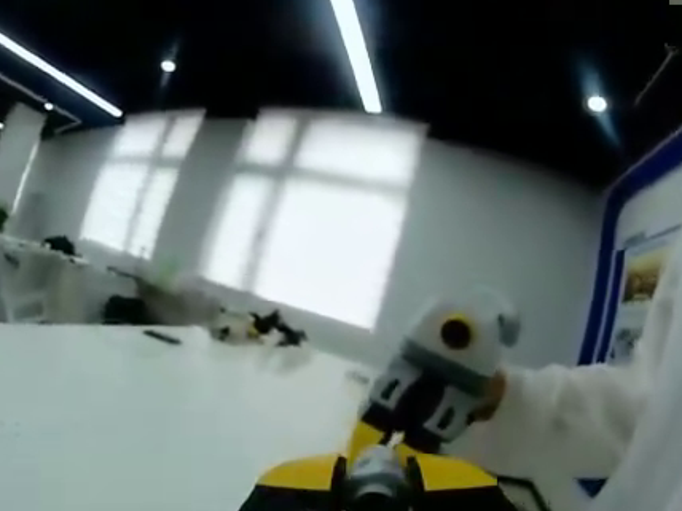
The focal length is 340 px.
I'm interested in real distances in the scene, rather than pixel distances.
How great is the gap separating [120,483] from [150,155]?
151.30 inches

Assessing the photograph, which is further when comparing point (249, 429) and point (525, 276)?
point (525, 276)

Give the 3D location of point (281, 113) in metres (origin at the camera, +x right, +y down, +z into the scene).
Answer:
(-0.594, -1.381, 3.040)

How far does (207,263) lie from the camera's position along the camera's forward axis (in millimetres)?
2866

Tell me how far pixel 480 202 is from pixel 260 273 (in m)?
1.851

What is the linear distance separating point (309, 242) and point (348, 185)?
561 mm

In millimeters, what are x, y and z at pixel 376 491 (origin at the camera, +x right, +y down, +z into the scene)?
(9, 67, 79)

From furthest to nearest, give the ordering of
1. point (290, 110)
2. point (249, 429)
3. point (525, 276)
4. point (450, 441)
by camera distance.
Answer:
point (290, 110) → point (525, 276) → point (249, 429) → point (450, 441)

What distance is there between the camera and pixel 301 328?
2569 millimetres

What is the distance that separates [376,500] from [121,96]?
17.566ft

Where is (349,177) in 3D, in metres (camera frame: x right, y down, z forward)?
(0.064, -0.647, 2.742)

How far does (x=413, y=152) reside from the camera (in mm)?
2673

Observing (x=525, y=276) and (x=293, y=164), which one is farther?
(x=293, y=164)

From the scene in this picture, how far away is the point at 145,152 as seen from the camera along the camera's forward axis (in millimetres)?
3372

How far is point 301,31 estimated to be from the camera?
7.718 feet

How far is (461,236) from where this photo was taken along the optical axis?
2.445 meters

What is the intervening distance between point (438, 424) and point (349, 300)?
2.336m

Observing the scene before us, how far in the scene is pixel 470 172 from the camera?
2.531 meters

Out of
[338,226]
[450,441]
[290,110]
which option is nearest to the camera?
[450,441]

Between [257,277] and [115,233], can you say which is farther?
[115,233]

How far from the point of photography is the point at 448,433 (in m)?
0.196

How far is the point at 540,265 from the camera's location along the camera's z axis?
2.257m

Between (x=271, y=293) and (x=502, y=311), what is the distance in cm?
255.0
